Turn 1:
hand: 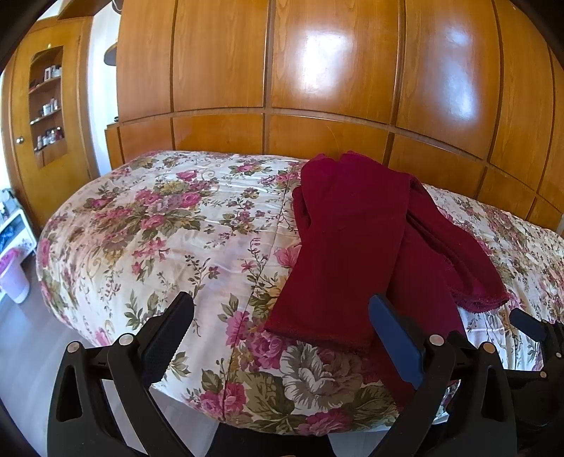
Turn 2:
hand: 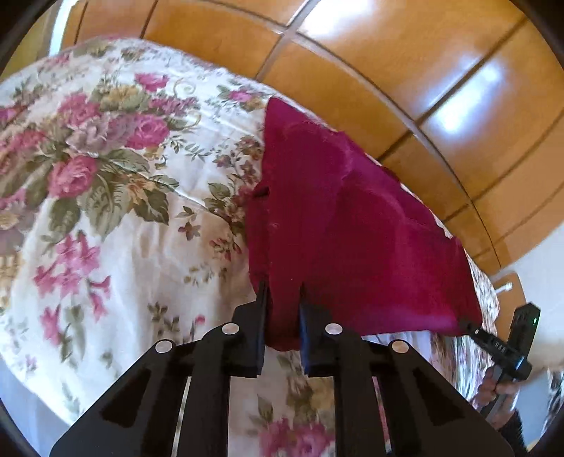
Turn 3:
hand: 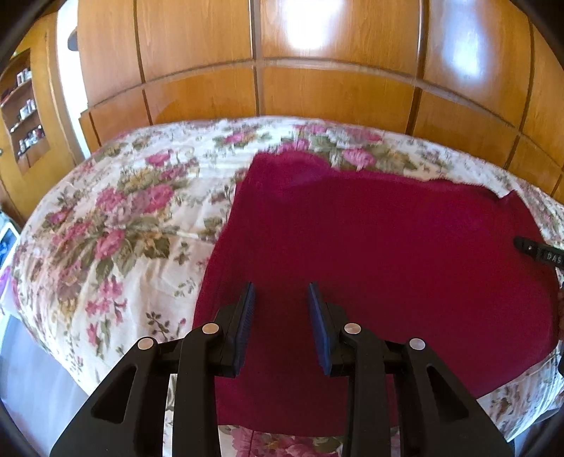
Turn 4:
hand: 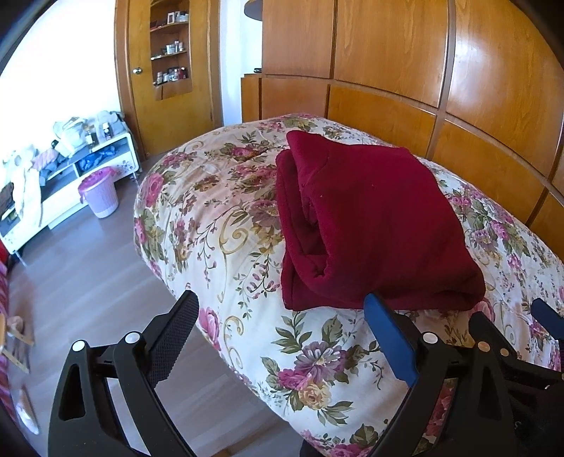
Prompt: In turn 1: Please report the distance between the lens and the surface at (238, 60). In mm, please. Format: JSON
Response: {"answer_mm": 509}

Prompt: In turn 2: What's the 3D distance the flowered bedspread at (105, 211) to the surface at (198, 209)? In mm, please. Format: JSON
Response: {"answer_mm": 71}

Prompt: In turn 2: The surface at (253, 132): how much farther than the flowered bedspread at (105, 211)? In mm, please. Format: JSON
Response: {"answer_mm": 141}

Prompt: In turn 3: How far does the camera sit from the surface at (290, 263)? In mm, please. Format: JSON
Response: {"answer_mm": 149}

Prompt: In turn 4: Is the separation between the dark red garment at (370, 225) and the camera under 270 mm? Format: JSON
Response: {"answer": true}

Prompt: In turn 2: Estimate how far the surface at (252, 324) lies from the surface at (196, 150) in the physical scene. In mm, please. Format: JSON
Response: {"answer_mm": 171}

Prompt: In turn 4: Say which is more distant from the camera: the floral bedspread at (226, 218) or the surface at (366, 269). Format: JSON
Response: {"answer": "floral bedspread at (226, 218)"}

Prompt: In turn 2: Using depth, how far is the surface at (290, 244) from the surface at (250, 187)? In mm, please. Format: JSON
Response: {"answer_mm": 96}

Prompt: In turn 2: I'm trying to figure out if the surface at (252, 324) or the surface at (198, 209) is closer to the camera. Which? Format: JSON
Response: {"answer": "surface at (252, 324)"}

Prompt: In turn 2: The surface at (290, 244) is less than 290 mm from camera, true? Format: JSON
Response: {"answer": true}

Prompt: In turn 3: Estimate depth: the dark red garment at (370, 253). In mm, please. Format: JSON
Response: {"answer_mm": 152}

